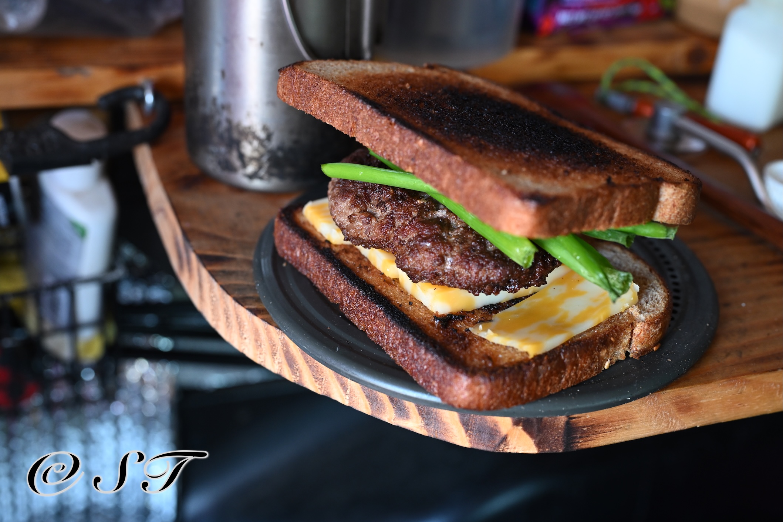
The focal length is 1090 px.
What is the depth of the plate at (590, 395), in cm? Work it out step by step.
Endpoints: (259, 297), (719, 314)
True span ≈ 17.7 cm
Span in pixels = sqrt((719 - 259)^2 + (314 - 297)^2) = 460 px
Depth = focal length * true span / span in pixels = 1090 * 17.7 / 460 = 41.9 cm
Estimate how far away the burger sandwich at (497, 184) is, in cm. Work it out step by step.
Endpoints: (274, 221), (691, 221)
True span ≈ 14.9 cm
Span in pixels = 691 - 274 = 417 px
Depth = focal length * true span / span in pixels = 1090 * 14.9 / 417 = 38.9 cm
